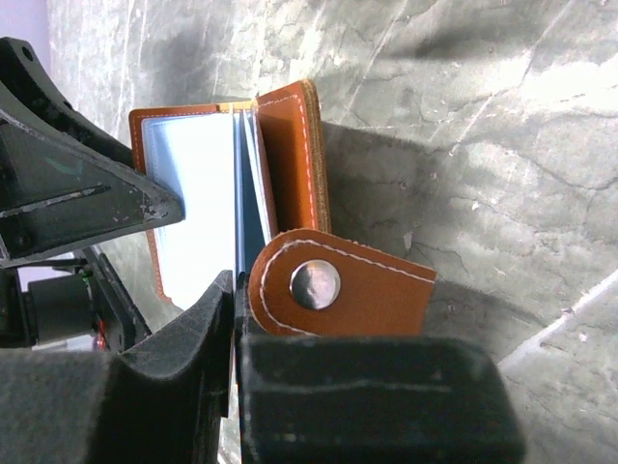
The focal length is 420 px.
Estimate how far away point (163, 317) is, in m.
0.291
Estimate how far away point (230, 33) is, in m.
0.177
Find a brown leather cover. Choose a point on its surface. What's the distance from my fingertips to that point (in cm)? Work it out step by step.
Where the fingertips would meet: pixel (238, 282), depth ~ 14.9 cm
Brown leather cover: pixel (379, 304), depth ~ 8.8 cm
Ahead = object depth - fingertip depth = 8.8 - 14.9 = -6.1 cm
Right of the fingertips ~ 3.2 cm
Down from the fingertips ~ -0.3 cm
Distance = sqrt(ahead**2 + right**2 + down**2) = sqrt((-6.1)**2 + 3.2**2 + (-0.3)**2) = 6.9 cm
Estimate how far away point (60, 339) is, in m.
0.394
